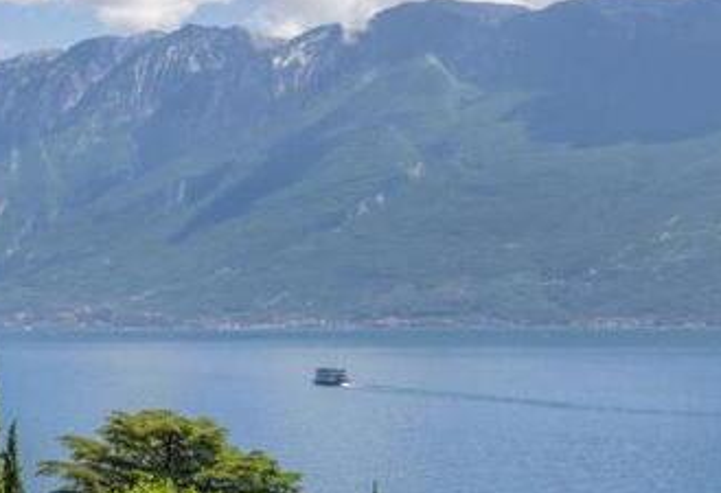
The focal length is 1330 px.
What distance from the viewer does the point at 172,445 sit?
40.2 m

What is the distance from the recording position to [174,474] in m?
39.8

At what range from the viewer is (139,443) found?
132ft

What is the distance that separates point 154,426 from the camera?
39816 mm
